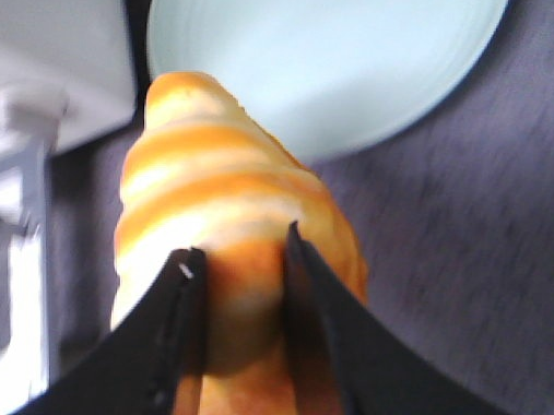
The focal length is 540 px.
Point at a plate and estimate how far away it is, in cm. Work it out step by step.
Pixel: (339, 8)
Edge pixels: (149, 26), (495, 26)
Apparent span = 495 − 149 = 346 px
Actual span ≈ 18.6 cm
Depth = focal length × actual span ÷ apparent span = 540 × 18.6 ÷ 346 = 29.0 cm
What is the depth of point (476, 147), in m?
0.234
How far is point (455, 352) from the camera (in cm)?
21.7
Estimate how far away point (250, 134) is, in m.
0.132
